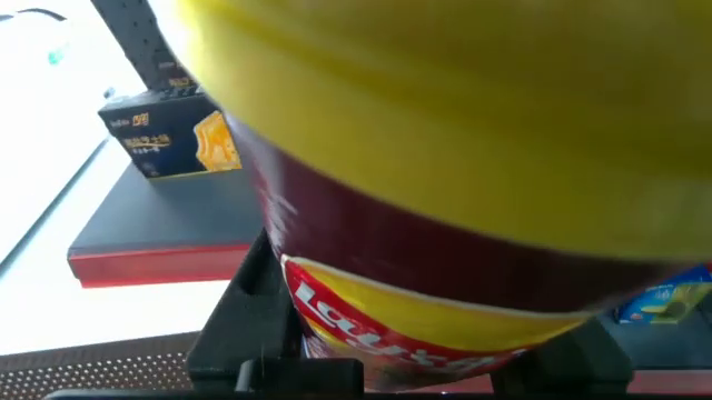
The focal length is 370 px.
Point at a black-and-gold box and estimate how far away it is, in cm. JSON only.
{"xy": [167, 126], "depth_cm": 40.4}
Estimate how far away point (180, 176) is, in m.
0.455
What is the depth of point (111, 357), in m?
0.360
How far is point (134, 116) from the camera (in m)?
0.396
